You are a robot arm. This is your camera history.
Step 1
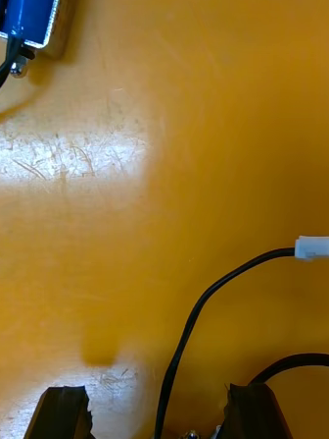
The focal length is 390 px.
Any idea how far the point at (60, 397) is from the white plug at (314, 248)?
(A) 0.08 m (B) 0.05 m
(A)
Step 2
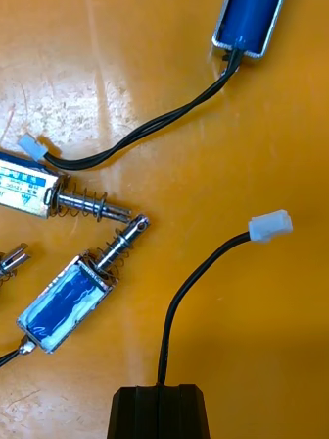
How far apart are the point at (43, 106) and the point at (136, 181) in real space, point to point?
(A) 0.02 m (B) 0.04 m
(B)
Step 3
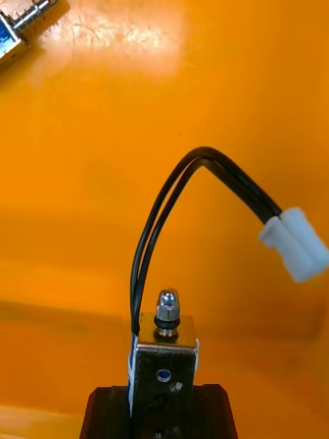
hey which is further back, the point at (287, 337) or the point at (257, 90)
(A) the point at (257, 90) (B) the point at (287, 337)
(B)
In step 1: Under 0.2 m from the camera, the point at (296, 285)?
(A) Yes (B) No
(A)
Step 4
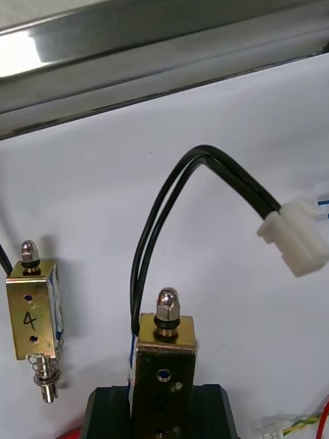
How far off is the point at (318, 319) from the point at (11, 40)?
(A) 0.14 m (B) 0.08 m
(A)
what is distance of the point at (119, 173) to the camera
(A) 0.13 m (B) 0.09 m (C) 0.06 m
(A)
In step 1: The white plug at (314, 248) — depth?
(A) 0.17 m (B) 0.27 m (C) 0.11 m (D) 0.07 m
(C)
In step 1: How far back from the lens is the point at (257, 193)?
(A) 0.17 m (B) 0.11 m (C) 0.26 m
(B)
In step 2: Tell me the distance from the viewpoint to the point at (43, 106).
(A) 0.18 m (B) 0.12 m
(B)
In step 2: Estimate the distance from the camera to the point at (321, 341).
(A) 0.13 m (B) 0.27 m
(A)
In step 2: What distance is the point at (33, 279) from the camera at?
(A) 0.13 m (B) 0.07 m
(A)
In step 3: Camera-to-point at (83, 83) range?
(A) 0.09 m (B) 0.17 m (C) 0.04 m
(B)
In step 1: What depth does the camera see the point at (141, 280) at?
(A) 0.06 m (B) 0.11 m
(B)
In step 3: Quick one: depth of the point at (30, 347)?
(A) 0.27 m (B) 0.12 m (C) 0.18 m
(C)
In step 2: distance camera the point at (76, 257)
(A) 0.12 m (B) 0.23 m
(A)
